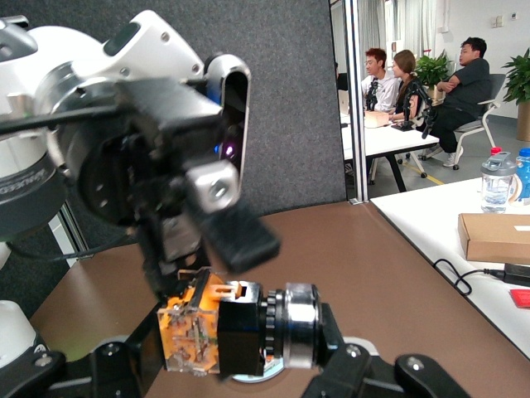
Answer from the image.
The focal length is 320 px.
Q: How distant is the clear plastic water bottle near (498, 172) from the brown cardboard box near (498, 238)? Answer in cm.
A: ~26.9 centimeters
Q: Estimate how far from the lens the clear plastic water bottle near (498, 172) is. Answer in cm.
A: ~100.8 centimeters
